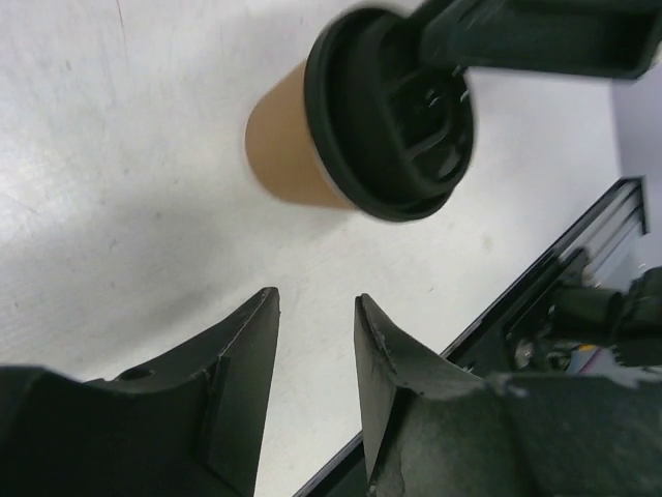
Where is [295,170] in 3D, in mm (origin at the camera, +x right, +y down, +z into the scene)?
(-15, -38, 186)

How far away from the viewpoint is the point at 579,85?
478 mm

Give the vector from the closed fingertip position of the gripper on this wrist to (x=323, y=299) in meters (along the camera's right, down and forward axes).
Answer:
(0.001, 0.013, 0.118)

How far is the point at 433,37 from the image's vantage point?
0.15 metres

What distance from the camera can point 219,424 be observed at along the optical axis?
7.6cm

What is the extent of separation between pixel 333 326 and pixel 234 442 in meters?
0.19

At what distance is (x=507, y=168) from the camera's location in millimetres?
391

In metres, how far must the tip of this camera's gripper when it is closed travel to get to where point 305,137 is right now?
0.07

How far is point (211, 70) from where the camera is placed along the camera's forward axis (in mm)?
215

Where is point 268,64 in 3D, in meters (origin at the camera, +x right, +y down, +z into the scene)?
(-0.035, -0.109, 0.235)

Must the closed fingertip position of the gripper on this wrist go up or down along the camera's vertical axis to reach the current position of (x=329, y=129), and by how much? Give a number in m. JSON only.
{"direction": "up", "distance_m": 0.061}

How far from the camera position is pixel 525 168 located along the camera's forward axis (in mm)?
410

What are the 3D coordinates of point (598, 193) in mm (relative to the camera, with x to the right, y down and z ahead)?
(351, -78, 524)

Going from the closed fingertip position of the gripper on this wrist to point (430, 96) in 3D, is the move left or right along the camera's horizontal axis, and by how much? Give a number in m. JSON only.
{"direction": "right", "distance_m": 0.046}

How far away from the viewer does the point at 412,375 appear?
75 mm

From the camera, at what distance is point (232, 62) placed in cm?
22.2

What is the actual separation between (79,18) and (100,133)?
5.0 centimetres

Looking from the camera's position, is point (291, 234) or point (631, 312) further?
point (631, 312)

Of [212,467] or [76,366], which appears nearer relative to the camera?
[212,467]

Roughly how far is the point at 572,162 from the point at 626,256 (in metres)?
0.22

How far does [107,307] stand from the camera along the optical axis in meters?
0.19

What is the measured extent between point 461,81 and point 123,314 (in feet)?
0.62

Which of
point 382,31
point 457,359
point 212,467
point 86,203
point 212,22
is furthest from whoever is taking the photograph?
point 457,359

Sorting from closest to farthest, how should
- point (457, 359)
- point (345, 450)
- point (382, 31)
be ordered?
point (382, 31) < point (345, 450) < point (457, 359)

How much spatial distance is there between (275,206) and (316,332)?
0.09 meters

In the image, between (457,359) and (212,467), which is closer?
(212,467)

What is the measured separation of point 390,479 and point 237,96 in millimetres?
208
